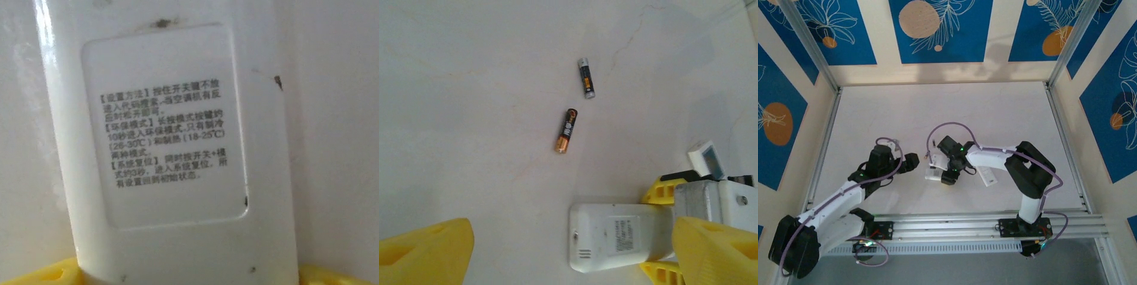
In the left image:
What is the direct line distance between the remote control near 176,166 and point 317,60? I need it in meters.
0.046 meters
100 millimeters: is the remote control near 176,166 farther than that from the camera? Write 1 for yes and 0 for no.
0
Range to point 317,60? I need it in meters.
0.086 meters
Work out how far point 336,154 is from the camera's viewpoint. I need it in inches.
3.5 inches
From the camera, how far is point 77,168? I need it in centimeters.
7.3 centimeters
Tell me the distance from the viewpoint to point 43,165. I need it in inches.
3.6 inches
